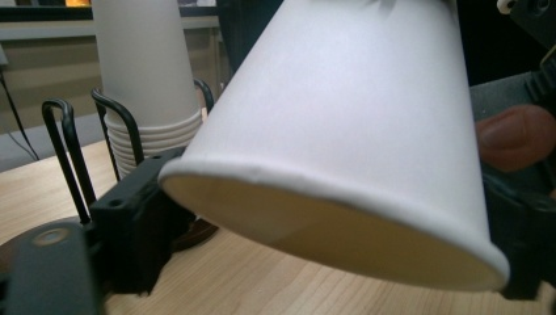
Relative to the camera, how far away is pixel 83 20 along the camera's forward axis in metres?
1.159

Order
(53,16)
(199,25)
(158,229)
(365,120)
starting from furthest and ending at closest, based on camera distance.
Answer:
(199,25), (53,16), (158,229), (365,120)

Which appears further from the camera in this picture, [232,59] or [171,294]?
[232,59]

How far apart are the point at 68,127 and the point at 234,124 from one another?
0.163m

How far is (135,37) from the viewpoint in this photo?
18.3 centimetres

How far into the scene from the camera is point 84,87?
1.287 m

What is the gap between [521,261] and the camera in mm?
67

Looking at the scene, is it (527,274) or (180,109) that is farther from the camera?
(180,109)

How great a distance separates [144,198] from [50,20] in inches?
55.28

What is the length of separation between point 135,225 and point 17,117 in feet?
4.845

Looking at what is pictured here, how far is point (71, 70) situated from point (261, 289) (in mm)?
1430

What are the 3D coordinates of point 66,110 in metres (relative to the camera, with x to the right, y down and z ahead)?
(-0.135, -0.030, 0.180)

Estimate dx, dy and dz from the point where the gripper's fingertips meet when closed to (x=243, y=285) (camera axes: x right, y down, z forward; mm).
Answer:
(-37, 97, 109)

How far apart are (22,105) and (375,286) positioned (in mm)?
1477

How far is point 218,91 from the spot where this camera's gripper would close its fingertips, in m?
1.831

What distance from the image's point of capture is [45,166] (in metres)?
0.359

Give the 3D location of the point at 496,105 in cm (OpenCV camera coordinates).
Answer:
(7.3, -1.7, 9.5)

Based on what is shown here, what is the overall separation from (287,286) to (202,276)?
2.69 inches

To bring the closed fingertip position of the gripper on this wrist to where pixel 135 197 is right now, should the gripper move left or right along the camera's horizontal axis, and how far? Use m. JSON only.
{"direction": "left", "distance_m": 0.045}

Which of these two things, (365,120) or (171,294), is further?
(171,294)

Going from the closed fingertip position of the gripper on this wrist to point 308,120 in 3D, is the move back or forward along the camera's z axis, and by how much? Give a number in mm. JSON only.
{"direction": "back", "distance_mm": 57}

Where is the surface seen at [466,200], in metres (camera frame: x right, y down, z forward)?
(0.037, 0.008, 0.055)

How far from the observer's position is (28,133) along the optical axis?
120.8 cm

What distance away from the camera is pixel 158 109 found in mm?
204

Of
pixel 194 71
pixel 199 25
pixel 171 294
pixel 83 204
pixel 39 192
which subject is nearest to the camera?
pixel 171 294

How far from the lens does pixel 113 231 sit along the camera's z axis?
67 millimetres

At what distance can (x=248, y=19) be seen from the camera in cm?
131.4
